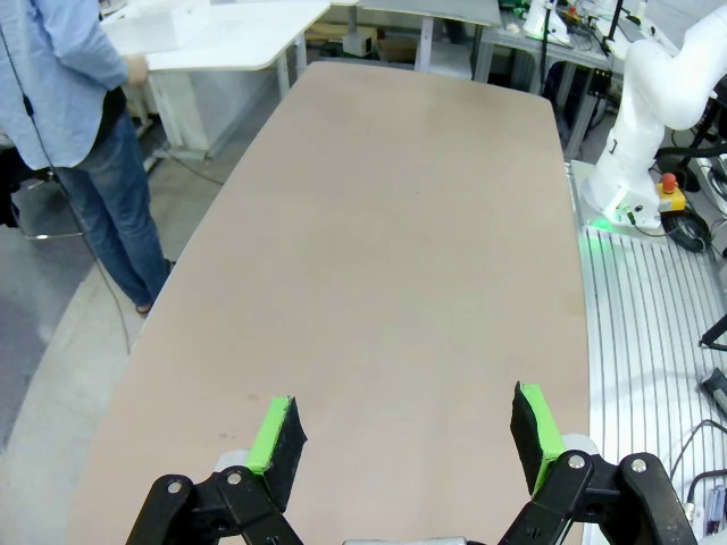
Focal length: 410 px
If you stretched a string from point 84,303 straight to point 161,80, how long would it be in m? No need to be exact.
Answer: 1.2
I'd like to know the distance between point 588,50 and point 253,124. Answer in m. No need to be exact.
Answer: 2.0
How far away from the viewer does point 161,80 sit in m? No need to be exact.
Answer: 1.8
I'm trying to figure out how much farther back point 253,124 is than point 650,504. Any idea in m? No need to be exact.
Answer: 2.3
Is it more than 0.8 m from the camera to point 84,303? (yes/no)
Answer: Yes.
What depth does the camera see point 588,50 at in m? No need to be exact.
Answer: 1.5
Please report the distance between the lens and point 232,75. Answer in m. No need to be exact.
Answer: 2.2
